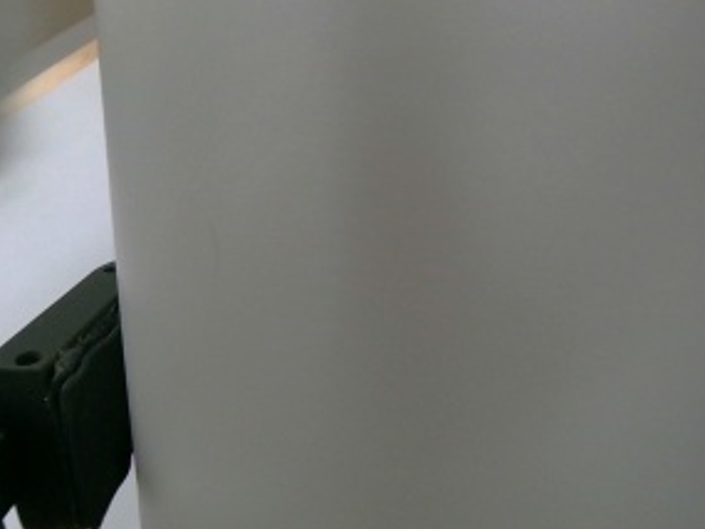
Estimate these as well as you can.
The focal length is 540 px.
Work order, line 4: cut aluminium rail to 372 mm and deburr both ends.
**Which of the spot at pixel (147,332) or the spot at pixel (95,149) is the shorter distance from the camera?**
spot at pixel (147,332)

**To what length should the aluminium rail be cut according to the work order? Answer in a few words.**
372 mm

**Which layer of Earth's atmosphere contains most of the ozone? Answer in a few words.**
The stratosphere

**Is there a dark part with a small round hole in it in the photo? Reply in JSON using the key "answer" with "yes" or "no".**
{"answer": "yes"}

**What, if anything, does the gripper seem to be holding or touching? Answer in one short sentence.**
The dark gripper part seems to be up against a large, plain pale object, though actual contact can't be confirmed.

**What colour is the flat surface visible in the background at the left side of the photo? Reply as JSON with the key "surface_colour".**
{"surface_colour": "white"}

